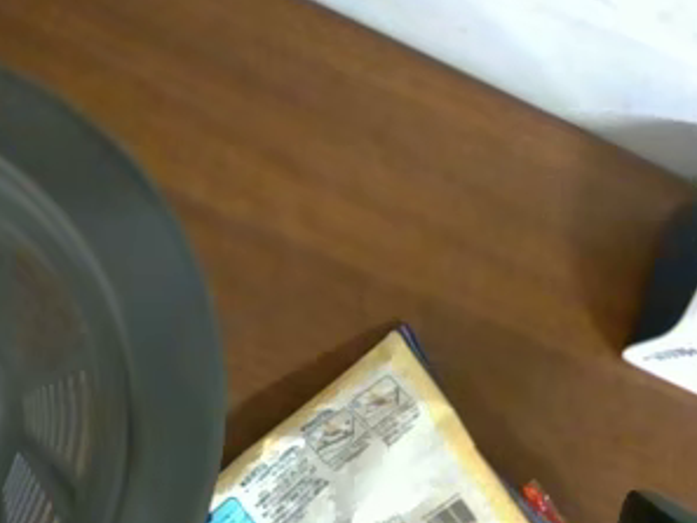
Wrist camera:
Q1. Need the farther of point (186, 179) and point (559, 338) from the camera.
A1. point (559, 338)

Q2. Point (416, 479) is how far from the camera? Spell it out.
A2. forty-two centimetres

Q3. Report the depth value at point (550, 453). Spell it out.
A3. forty-nine centimetres

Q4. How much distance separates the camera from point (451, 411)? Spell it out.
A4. forty-five centimetres

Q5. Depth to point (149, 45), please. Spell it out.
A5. forty-four centimetres

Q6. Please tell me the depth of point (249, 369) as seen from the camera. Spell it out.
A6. forty-three centimetres

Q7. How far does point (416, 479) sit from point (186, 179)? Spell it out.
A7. twenty-one centimetres

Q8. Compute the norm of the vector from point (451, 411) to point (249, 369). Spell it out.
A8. twelve centimetres

